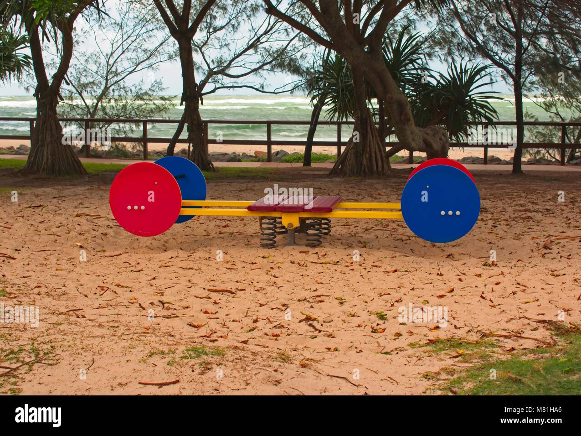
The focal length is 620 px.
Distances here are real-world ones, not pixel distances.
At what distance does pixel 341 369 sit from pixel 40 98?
31.3 feet

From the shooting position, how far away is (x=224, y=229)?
7.18m

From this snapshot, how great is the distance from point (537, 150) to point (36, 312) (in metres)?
16.0

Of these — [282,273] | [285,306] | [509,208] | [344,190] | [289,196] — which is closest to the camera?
[285,306]

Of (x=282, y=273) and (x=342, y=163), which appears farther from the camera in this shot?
(x=342, y=163)

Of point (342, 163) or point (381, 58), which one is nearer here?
point (381, 58)

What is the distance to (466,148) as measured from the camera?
27.7m

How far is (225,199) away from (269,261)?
119 inches

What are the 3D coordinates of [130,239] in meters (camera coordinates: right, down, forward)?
(-1.72, 0.23, 6.59)

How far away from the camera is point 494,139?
73.1 feet

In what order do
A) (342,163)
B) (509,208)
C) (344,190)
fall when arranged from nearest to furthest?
(509,208) < (344,190) < (342,163)

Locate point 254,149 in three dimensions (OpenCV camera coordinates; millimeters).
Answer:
(-1575, -2962, 26620)

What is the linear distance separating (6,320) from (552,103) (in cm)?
1530

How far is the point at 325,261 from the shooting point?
18.6 ft

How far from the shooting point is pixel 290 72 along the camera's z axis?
51.9 feet

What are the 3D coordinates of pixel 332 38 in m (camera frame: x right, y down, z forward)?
(0.58, -2.46, 8.44)

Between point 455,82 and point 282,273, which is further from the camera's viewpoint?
point 455,82

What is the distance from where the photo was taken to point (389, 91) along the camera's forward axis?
28.0 feet

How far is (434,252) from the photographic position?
605 centimetres

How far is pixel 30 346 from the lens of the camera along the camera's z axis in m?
3.41

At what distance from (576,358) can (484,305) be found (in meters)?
1.08

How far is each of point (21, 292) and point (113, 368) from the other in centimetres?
189

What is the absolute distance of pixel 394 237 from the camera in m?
6.62
